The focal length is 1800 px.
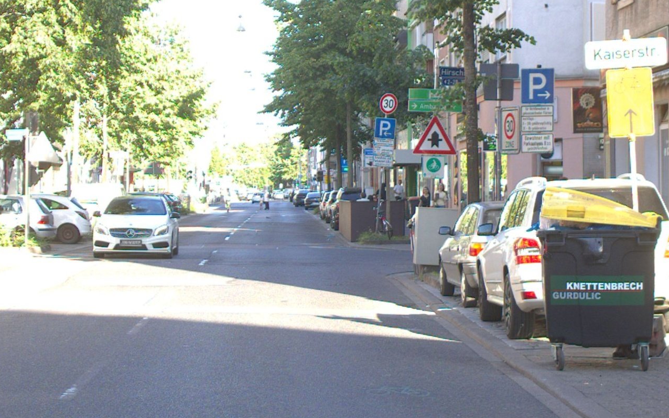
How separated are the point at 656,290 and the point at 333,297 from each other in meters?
12.0

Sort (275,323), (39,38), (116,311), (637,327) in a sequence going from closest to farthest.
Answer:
(637,327) → (275,323) → (116,311) → (39,38)

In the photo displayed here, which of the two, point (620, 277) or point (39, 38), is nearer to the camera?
point (620, 277)

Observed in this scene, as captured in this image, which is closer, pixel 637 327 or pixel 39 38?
pixel 637 327

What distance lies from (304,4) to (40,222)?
113 feet

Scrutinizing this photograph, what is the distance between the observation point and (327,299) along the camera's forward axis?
26.3 m

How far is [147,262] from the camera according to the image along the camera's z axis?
122ft

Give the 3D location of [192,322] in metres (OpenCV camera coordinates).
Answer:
(-1.66, 1.33, 20.95)

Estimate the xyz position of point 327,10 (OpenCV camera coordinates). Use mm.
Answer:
(-324, -8744, 79509)

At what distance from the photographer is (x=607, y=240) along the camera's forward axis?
50.1 ft

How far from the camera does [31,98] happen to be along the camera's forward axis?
2150 inches

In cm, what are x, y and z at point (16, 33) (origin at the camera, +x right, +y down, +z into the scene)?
(-822, -452, 4633)

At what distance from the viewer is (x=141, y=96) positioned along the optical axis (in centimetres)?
6974

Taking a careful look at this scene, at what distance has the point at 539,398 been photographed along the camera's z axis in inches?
551

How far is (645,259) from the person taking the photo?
15304mm

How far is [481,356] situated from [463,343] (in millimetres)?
1474

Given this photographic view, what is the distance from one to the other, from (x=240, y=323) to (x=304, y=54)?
57.5m

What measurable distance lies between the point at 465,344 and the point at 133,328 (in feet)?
12.4

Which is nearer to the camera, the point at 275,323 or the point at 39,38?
the point at 275,323

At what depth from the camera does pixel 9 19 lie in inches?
1769

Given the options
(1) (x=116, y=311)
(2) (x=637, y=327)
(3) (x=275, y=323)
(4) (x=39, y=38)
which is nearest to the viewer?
(2) (x=637, y=327)

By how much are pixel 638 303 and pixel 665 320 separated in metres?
1.23

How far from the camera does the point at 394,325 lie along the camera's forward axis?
2167cm
